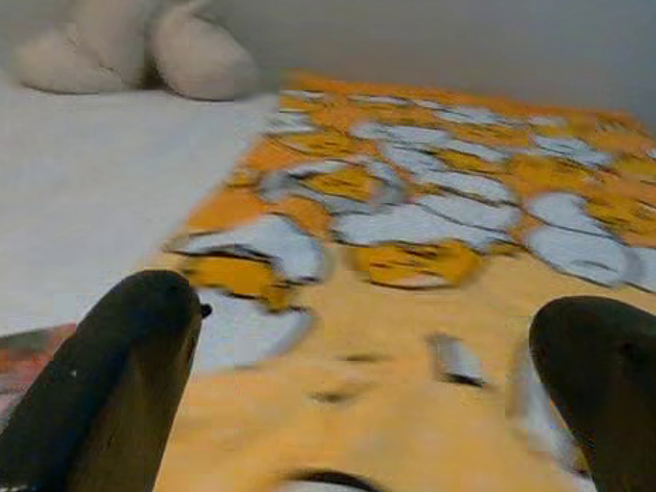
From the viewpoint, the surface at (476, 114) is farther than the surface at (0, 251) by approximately 632mm.
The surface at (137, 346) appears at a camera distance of 75mm.
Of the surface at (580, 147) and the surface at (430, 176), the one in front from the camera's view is the surface at (430, 176).
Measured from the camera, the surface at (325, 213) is 625mm away.
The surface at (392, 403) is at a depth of 272mm.
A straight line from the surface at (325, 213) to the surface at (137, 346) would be 552mm long.
